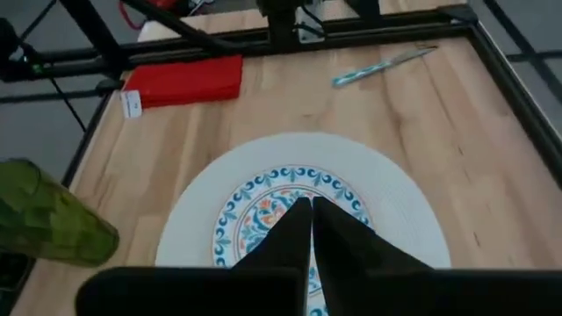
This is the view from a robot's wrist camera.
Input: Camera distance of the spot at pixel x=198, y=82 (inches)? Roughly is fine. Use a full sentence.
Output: The spot at pixel x=198, y=82 is at a depth of 21 inches.
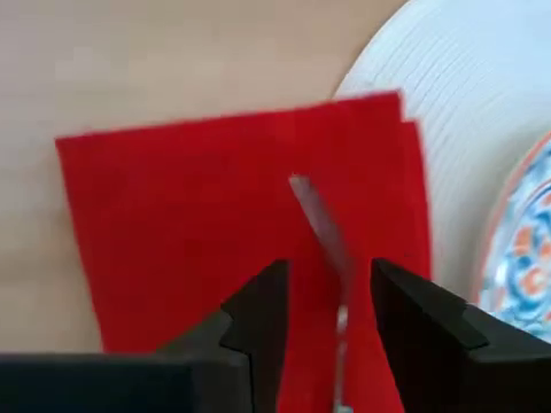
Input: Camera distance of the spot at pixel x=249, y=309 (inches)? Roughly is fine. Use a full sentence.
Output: The spot at pixel x=249, y=309 is at a depth of 3 inches.
